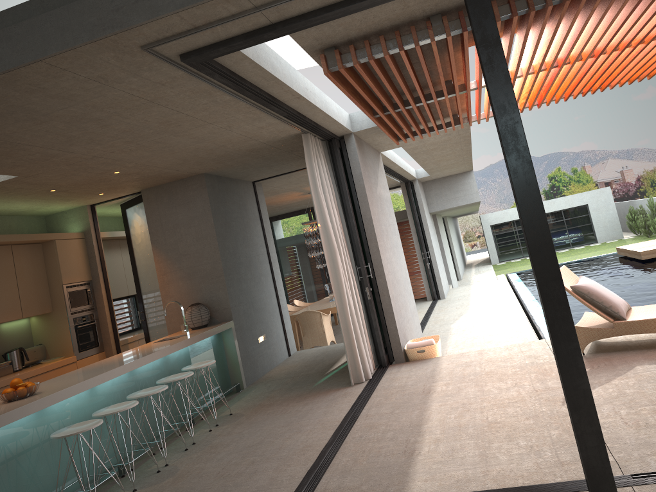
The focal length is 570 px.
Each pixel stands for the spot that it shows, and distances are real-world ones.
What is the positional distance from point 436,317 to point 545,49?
8.26 metres

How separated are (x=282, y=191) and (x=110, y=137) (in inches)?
262

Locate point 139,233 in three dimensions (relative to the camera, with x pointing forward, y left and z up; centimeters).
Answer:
(854, 283, 19)

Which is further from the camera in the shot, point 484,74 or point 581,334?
point 581,334

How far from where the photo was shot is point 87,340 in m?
7.98

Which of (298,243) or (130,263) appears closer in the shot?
(130,263)

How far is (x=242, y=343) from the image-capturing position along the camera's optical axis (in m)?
7.89

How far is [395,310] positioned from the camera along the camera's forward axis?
7.35 meters

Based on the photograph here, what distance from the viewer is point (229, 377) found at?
770 cm

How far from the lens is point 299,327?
12.4 metres

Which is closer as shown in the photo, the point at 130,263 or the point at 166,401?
the point at 166,401

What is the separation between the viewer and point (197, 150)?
636 centimetres

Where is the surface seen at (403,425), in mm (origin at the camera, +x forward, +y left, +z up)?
(4839, -622, -1478)

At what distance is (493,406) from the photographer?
4.81 m

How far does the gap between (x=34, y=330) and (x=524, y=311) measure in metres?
8.74

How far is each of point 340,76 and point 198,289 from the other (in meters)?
4.34

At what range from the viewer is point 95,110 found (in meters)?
4.30

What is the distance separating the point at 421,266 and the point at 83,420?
11.3 meters

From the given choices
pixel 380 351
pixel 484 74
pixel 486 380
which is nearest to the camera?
pixel 484 74

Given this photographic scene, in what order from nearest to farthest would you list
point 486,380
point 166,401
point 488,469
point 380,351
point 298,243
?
point 488,469, point 486,380, point 166,401, point 380,351, point 298,243

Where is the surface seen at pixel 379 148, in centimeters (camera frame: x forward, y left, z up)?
(895, -82, 155)

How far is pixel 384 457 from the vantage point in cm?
423

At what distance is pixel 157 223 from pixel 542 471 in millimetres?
6047
